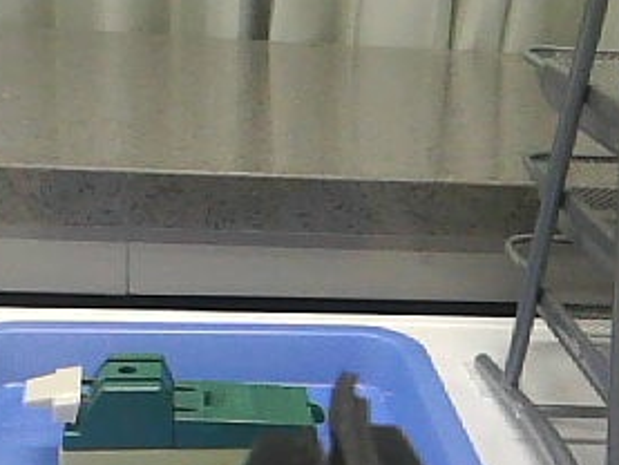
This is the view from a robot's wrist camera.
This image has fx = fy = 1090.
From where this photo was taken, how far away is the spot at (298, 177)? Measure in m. The camera sees the spot at (298, 177) at a depth of 0.708 m.
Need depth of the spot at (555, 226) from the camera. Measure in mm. In this image, the depth of the spot at (555, 226) is roughly 565 mm.
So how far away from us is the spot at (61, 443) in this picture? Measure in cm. The distance from the camera to the spot at (61, 443) is 51.1 cm.
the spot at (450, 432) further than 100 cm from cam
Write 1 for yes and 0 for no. 0
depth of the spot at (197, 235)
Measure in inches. Along the camera's viewing axis, the spot at (197, 235) is 28.3 in out.
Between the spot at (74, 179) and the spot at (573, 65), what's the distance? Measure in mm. The spot at (573, 65) lies at a distance from the spot at (74, 179) of about 329 mm.
